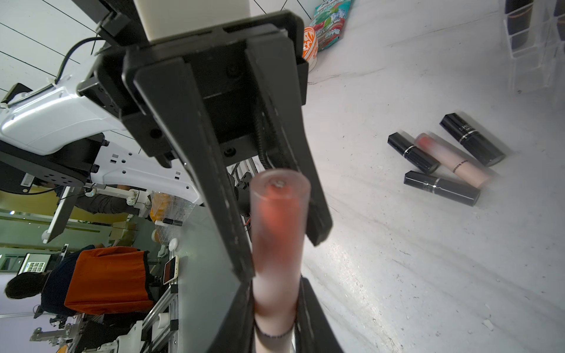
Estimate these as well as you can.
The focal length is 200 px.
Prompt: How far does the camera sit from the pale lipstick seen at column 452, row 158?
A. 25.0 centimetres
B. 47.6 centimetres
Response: A. 25.0 centimetres

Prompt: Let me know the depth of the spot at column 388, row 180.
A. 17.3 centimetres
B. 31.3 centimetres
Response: B. 31.3 centimetres

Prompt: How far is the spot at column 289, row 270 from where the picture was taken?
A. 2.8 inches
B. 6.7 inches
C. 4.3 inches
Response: A. 2.8 inches

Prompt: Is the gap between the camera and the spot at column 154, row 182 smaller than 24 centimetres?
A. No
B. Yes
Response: A. No

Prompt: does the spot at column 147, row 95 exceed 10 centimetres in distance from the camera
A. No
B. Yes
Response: A. No

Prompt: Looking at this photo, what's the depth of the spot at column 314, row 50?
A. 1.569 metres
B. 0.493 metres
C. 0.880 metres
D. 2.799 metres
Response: B. 0.493 metres

